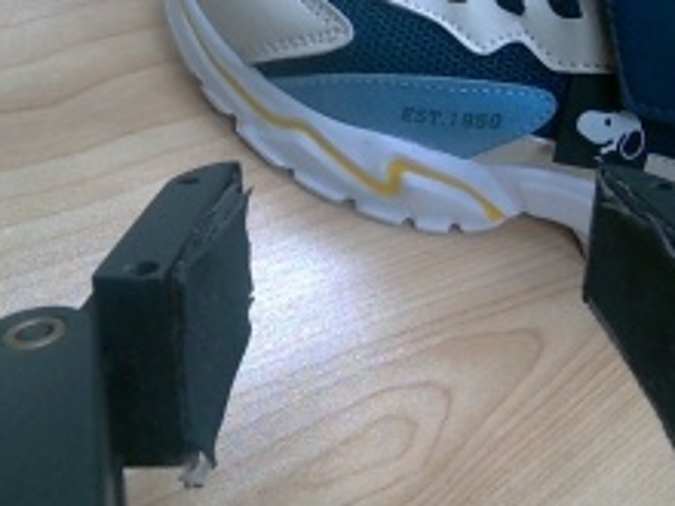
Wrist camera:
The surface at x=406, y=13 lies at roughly 16.1 cm from the camera.
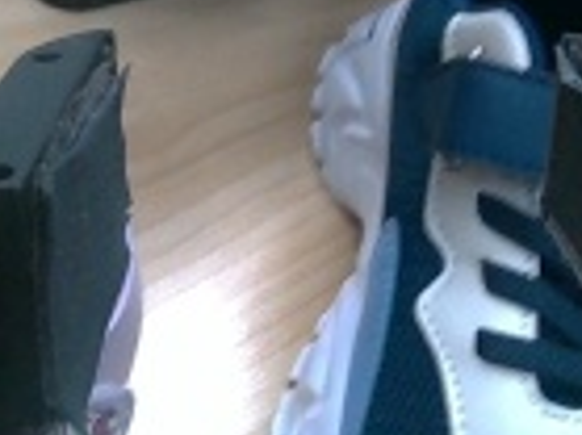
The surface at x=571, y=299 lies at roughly 18.4 cm from the camera.
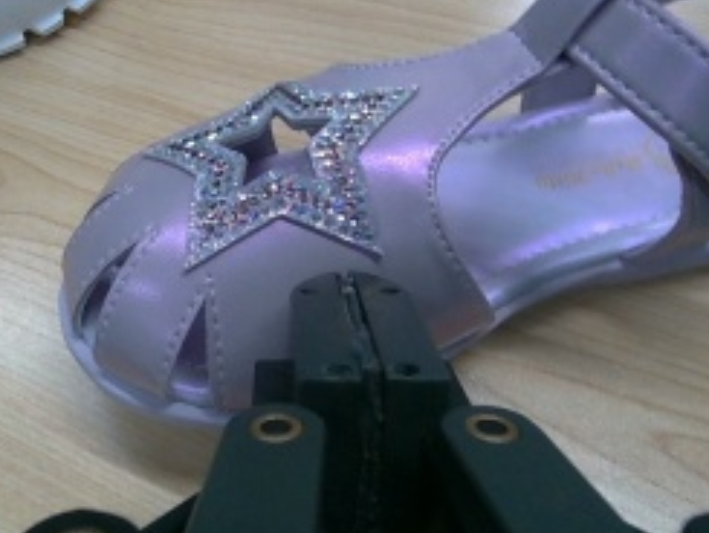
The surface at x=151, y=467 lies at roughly 12.7 cm from the camera.
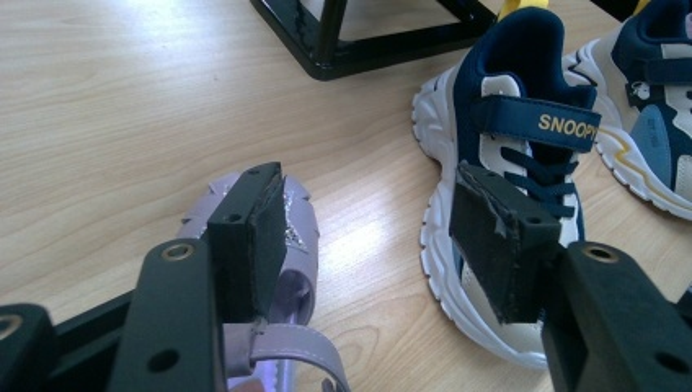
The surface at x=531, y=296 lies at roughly 8.0 cm from the camera.
